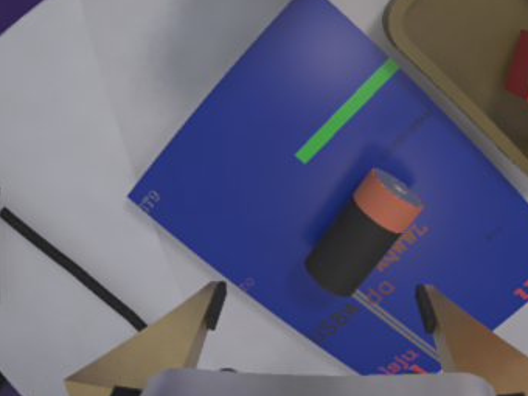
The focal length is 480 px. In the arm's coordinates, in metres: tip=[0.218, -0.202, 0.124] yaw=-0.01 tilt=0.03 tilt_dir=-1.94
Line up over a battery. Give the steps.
Battery: at (362, 233)
Going straight down, the gripper lands at: (323, 204)
Offset right in the picture ≈ 0.015 m
Offset up in the picture ≈ -0.001 m
Picture right, in the arm's axes = (cos(yaw), sin(yaw)) = (cos(-0.01), sin(-0.01)) = (1.000, -0.010)
Picture up, in the arm's axes = (-sin(yaw), cos(yaw)) = (0.010, 1.000)
Move = offset right * picture right + offset up * picture up = 0.015 * (1.000, -0.010) + (-0.001) * (0.010, 1.000) = (0.015, -0.001) m
Goal = tip + move = (0.218, -0.202) + (0.015, -0.001) = (0.233, -0.203) m
Distance to move = sqrt(0.015^2 + (-0.001)^2) = 0.015 m
Lined up before the move (within 0.02 m)? 0.015 < 0.02, so yes
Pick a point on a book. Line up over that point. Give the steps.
Book: at (308, 163)
Going straight down, the gripper lands at: (323, 204)
Offset right in the picture ≈ -0.007 m
Offset up in the picture ≈ 0.018 m
Picture right, in the arm's axes = (cos(yaw), sin(yaw)) = (cos(-0.01), sin(-0.01)) = (1.000, -0.010)
Picture up, in the arm's axes = (-sin(yaw), cos(yaw)) = (0.010, 1.000)
Move = offset right * picture right + offset up * picture up = -0.007 * (1.000, -0.010) + 0.018 * (0.010, 1.000) = (-0.007, 0.018) m
Goal = tip + move = (0.218, -0.202) + (-0.007, 0.018) = (0.211, -0.184) m
Distance to move = sqrt((-0.007)^2 + 0.018^2) = 0.019 m
Lined up before the move (within 0.02 m)? 0.019 < 0.02, so yes
